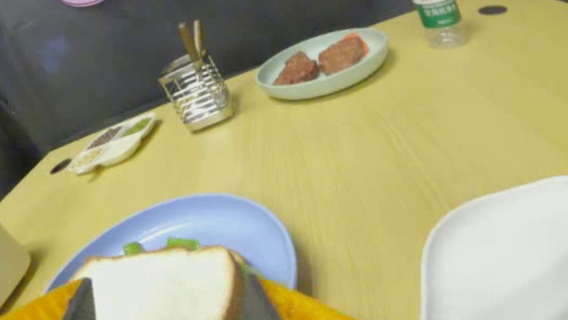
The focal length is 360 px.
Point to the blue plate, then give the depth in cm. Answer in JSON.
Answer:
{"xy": [218, 224], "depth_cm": 29.6}

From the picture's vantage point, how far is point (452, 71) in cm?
40.7

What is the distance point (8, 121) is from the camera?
0.861 m

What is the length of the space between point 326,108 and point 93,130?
804 millimetres

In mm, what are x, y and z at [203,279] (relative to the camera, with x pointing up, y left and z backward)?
(-79, 42, -191)

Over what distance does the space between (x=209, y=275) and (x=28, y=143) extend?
1062mm

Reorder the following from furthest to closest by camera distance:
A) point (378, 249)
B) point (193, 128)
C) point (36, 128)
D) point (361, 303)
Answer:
1. point (36, 128)
2. point (193, 128)
3. point (378, 249)
4. point (361, 303)

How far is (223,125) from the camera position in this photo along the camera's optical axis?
1.724ft

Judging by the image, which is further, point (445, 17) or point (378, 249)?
point (445, 17)

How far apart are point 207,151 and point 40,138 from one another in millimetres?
788

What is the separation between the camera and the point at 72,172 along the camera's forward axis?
595 millimetres

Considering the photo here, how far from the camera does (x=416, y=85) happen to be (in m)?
0.412

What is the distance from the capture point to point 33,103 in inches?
34.48

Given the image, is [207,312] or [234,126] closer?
[207,312]

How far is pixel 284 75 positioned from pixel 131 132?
0.311m

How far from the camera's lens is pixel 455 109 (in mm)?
338

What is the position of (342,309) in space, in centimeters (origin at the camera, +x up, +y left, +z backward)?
(-10.1, -4.2, -19.7)

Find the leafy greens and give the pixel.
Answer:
(164,245)

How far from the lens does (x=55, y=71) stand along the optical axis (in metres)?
0.852
